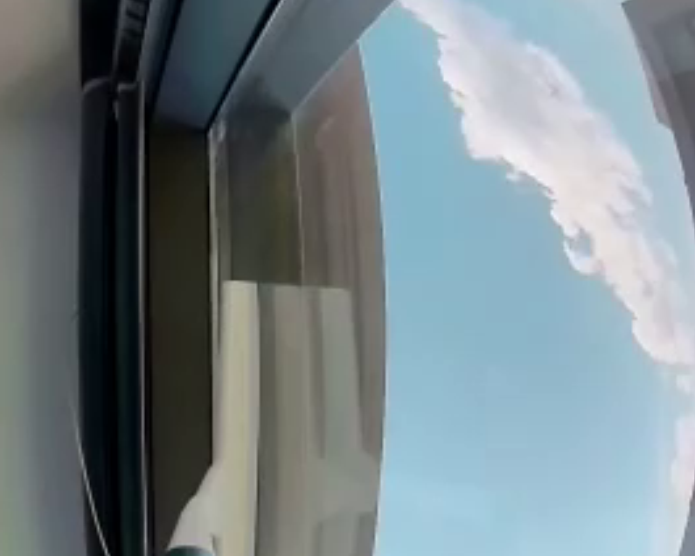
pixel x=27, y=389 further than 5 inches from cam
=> Yep.
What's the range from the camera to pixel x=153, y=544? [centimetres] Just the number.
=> 19.8
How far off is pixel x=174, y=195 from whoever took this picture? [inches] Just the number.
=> 11.3
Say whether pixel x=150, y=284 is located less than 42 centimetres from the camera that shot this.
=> Yep.
